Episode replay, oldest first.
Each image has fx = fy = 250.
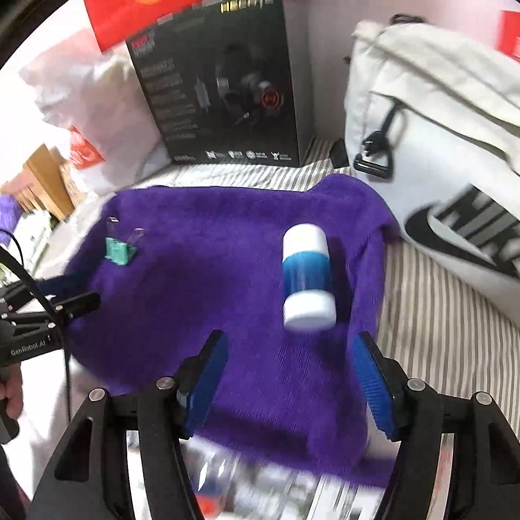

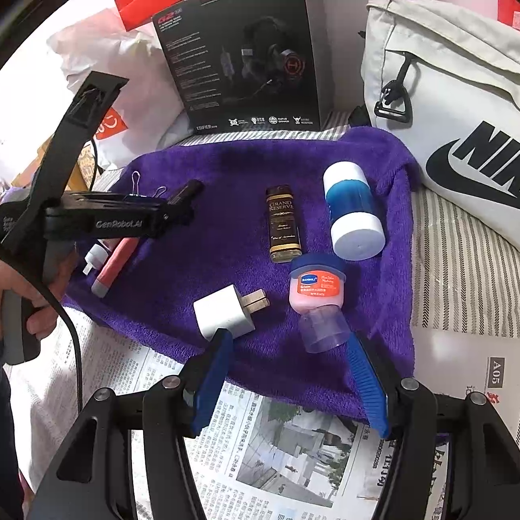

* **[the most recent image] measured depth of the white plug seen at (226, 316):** 13.4 centimeters
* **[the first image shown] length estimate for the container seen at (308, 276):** 8.2 centimeters
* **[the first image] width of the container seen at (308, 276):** 3.4 centimeters
